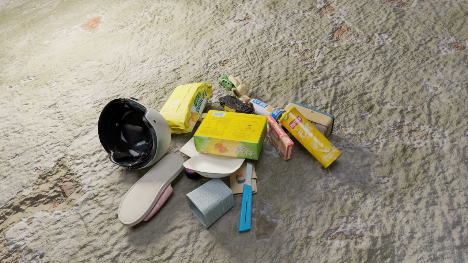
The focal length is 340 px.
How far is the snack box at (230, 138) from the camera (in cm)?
109.4
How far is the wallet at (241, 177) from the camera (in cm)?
105.5
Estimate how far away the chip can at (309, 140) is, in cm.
106.2
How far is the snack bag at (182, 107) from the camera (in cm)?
124.9
